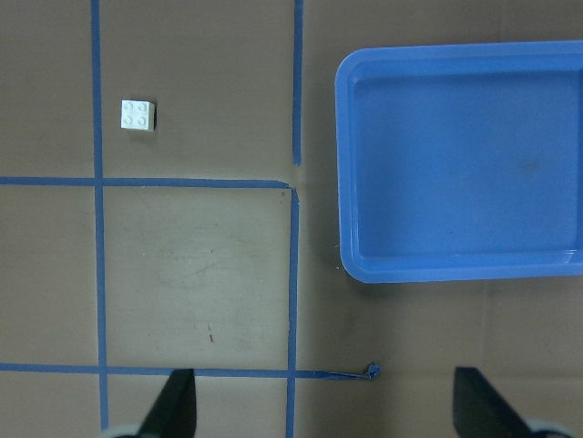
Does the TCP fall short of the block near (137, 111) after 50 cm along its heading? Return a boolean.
False
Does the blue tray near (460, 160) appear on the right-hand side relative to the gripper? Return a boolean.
True
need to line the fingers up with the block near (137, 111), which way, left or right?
Confirmed: left.
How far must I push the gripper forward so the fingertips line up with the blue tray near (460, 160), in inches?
Still 14.1 in.
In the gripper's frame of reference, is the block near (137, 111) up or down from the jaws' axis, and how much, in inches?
For the arm to point straight at the block near (137, 111), its up/down shift in the end effector's frame is 5.9 in up.
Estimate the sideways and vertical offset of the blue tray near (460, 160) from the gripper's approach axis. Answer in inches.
It's 7.4 in to the right and 3.7 in up.
